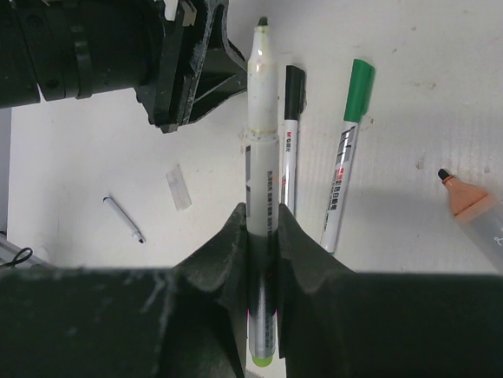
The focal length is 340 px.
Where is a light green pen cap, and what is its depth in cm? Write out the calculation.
Location: (362, 76)
Edges: (355, 121), (365, 61)
Apparent size = sqrt((365 - 355)^2 + (121 - 61)^2) = 61 px
True size: about 4.0 cm
Depth = focal length * true size / apparent size = 340 * 4.0 / 61 = 22.3 cm
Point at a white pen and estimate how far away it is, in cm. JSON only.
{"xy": [262, 136], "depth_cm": 9.4}
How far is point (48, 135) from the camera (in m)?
0.519
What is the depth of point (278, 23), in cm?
27.3
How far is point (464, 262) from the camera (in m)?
0.197
